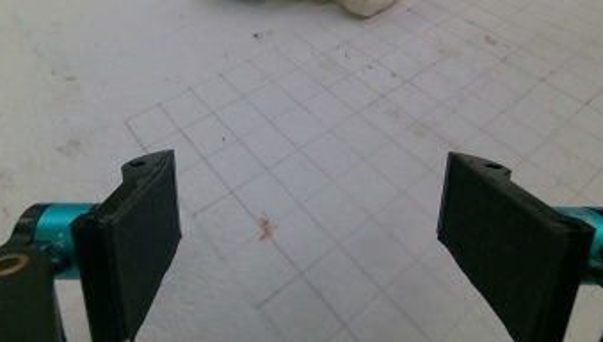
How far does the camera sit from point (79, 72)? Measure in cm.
21.6 cm.
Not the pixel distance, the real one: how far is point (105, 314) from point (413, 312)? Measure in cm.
10.9 cm.
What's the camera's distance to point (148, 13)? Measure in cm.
25.6 cm.
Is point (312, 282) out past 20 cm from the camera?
No.
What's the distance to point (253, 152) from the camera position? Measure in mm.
185 mm.
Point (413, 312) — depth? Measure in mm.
144 mm.
